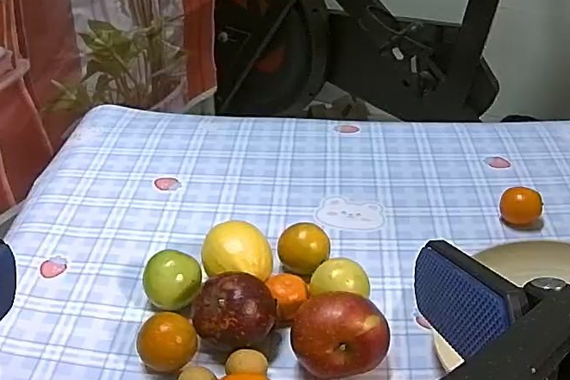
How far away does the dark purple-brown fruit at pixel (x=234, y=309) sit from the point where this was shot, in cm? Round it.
38 cm

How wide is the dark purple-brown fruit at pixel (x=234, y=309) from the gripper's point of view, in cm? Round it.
5 cm

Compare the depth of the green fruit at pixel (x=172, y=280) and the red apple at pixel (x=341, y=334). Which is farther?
the green fruit

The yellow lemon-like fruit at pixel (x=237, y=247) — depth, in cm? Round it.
44 cm

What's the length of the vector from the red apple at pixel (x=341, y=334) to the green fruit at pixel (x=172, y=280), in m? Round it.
0.13 m

